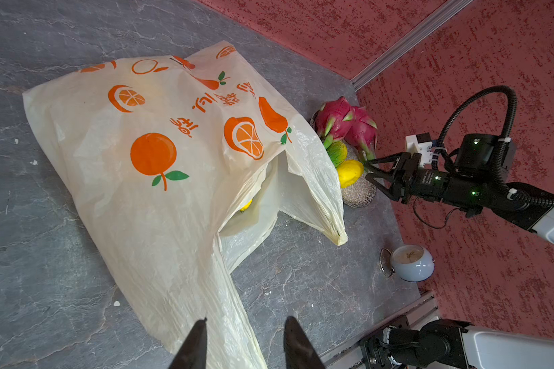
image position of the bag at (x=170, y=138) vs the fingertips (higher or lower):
higher
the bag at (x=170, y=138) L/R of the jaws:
left
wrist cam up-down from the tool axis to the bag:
up: 36 millimetres
